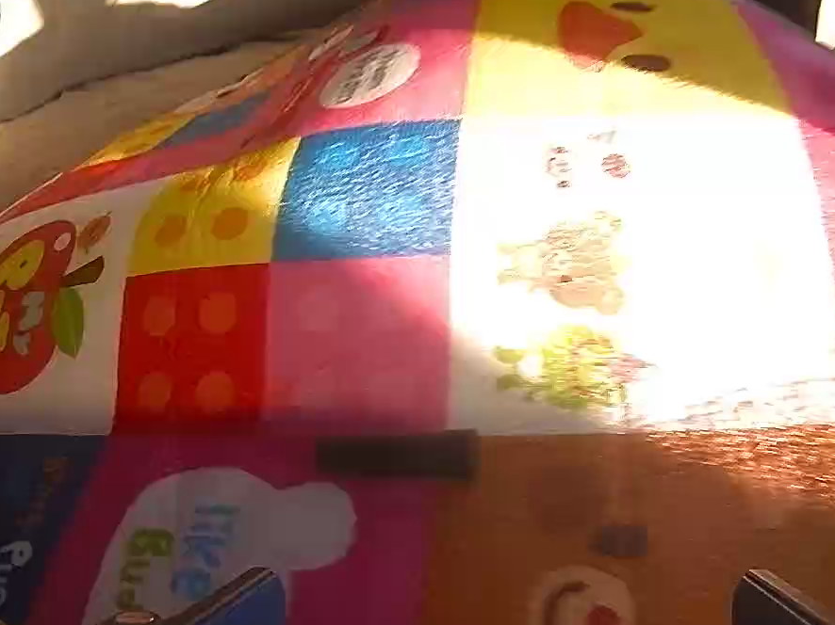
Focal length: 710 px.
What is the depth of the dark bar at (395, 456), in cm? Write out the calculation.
Real size ≈ 8.0 cm
Opposite edges: (314, 456), (478, 456)
Size in pixels = 478 - 314 = 164 px
Depth = focal length * real size / size in pixels = 710 * 8.0 / 164 = 34.6 cm
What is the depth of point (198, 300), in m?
0.361
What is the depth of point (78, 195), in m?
0.440
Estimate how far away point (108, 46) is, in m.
1.145
